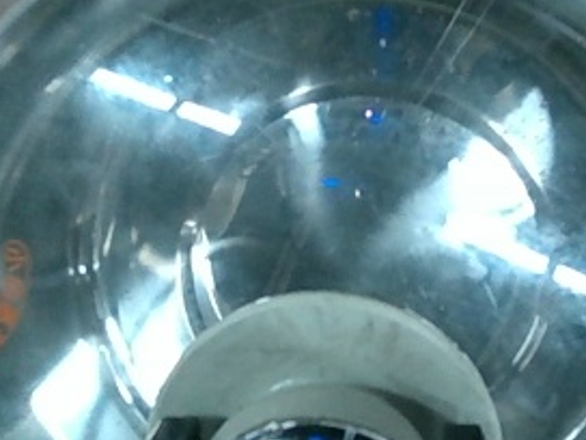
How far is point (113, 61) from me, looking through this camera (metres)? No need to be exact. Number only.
0.20
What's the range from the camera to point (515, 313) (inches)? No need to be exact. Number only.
8
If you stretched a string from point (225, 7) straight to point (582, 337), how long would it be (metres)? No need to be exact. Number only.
0.12
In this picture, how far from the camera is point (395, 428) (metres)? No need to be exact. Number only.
0.14
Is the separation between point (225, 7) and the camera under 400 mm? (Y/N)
Y
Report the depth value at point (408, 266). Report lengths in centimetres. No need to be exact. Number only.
21
